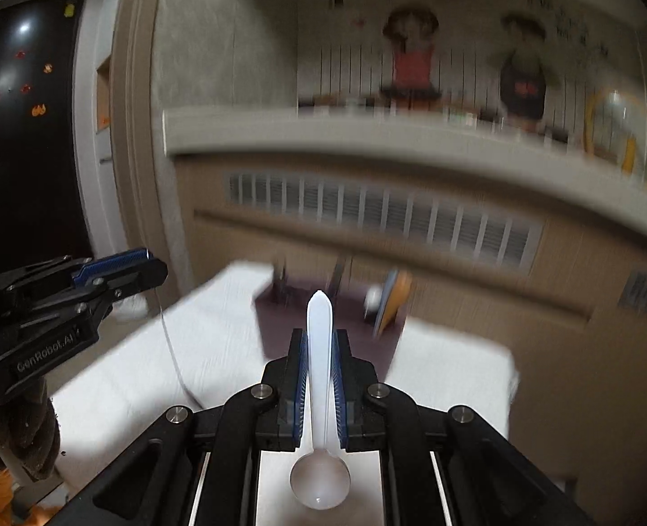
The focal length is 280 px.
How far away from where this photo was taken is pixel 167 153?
58.7cm

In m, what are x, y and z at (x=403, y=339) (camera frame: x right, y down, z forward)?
(0.130, 0.124, 0.422)

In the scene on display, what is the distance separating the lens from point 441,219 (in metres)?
0.369

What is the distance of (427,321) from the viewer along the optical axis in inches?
17.46

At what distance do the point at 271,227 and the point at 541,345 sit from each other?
55.2cm

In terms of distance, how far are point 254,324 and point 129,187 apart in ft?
1.558

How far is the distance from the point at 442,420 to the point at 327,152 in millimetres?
414

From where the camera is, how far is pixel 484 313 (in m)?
0.385

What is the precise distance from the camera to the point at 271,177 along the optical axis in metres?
0.488

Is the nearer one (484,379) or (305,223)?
(484,379)

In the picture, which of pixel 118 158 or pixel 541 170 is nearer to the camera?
pixel 541 170

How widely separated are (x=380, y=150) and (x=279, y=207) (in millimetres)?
228

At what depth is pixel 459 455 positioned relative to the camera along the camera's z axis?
0.051 meters

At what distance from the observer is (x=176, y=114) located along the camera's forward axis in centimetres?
56.1

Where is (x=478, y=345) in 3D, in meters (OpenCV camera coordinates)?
(0.261, 0.138, 0.399)

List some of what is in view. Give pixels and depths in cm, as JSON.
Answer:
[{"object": "white plastic spoon", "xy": [319, 409], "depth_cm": 11.5}]

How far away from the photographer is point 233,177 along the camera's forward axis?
53.5 cm

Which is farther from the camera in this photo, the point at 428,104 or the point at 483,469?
the point at 428,104
